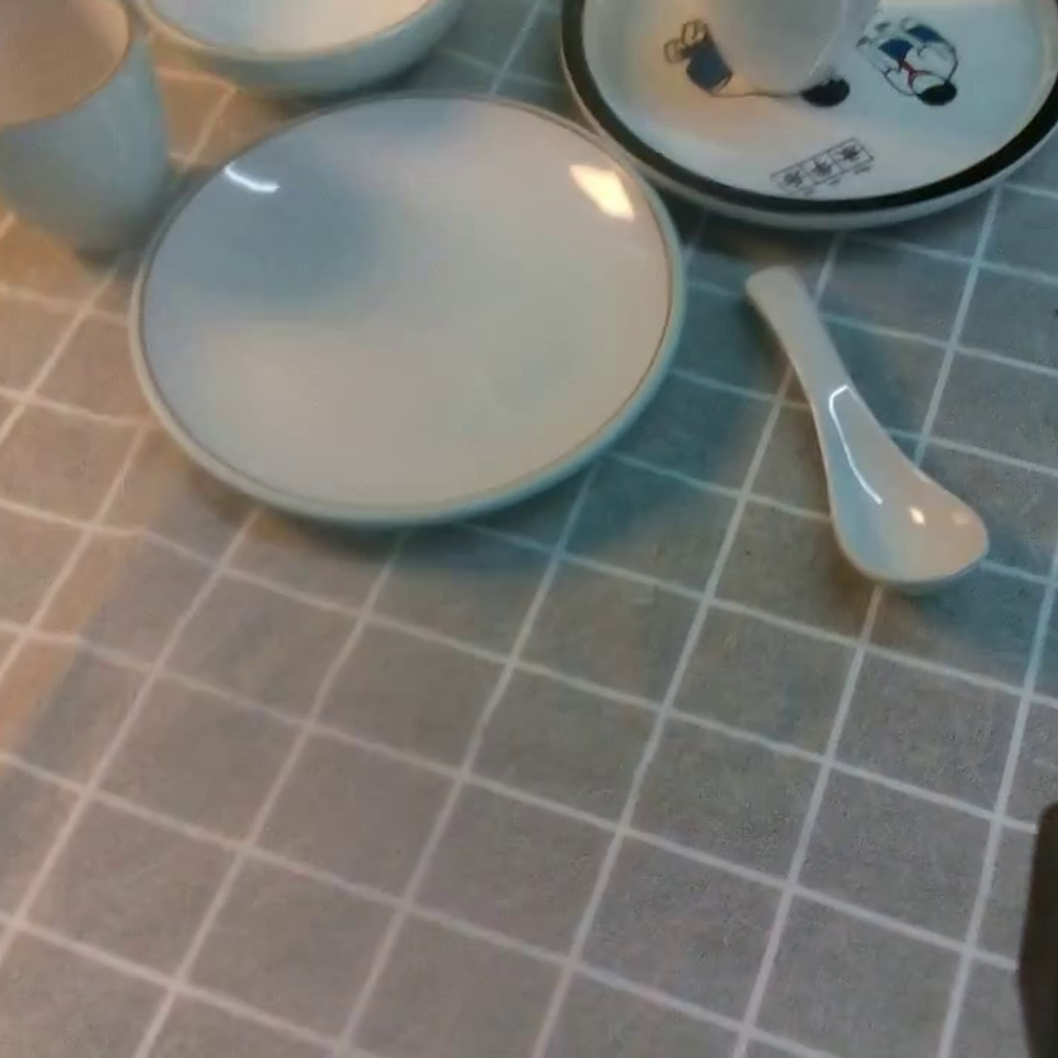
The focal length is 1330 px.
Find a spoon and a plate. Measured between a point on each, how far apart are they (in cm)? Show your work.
Spoon: pixel (910, 531), depth ≈ 40.0 cm
Plate: pixel (407, 306), depth ≈ 45.6 cm
Offset across the image ≈ 17.9 cm
Depth offset = 45.6 − 40.0 = 5.6 cm
Total distance = √(offset across the image² + depth offset²) = √(17.9² + 5.6²) = 18.8 cm
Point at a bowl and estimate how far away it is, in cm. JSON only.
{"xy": [290, 46], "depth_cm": 52.3}
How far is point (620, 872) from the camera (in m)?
0.365
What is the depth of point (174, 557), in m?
0.416
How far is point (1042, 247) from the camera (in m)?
0.470
